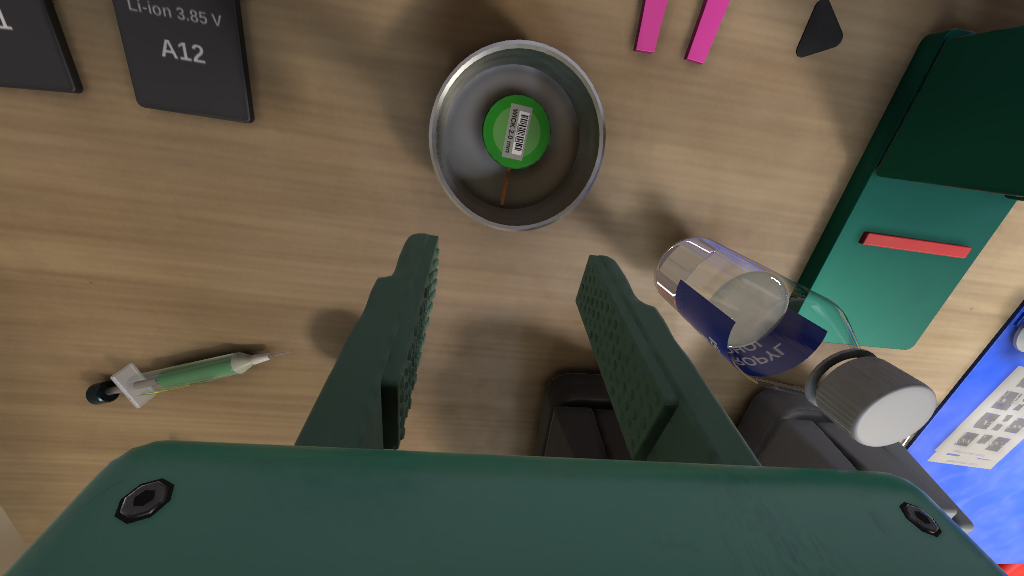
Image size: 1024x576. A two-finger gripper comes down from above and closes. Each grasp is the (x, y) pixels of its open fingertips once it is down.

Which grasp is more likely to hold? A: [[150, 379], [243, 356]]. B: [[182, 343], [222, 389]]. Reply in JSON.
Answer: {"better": "B", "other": "too_narrow"}

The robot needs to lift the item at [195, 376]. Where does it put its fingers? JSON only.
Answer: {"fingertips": [[183, 344], [222, 388]]}

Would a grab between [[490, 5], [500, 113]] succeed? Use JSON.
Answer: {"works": true}

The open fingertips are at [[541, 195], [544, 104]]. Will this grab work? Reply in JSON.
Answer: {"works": false, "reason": "too_narrow"}

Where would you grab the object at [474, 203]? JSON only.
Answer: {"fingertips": [[419, 152], [564, 44]]}

